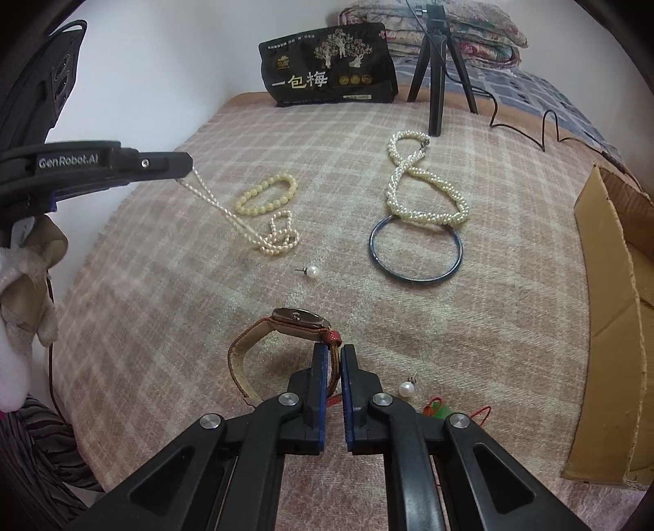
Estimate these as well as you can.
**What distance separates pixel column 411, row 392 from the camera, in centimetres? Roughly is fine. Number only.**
12

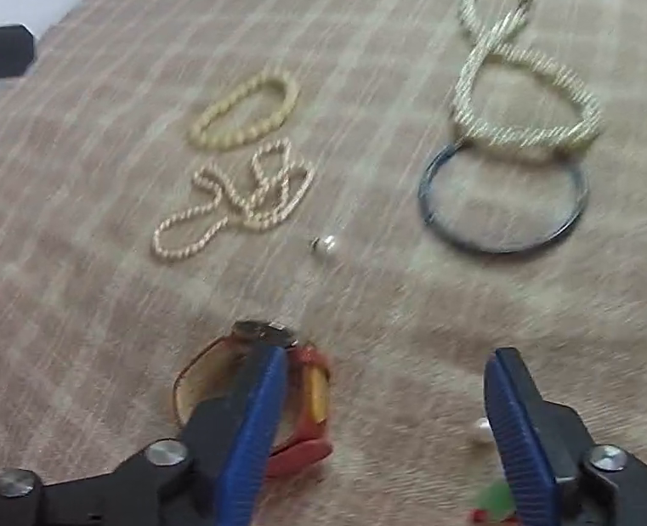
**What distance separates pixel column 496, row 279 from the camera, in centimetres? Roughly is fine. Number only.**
19

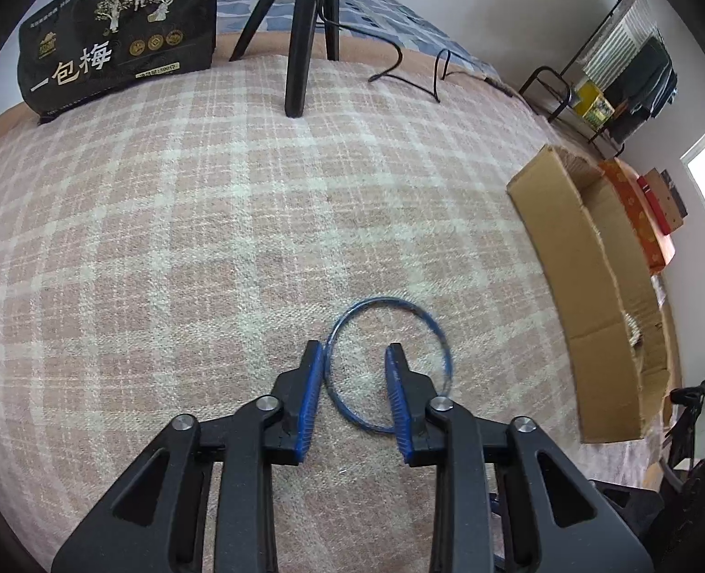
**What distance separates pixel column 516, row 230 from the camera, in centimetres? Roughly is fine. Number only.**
21

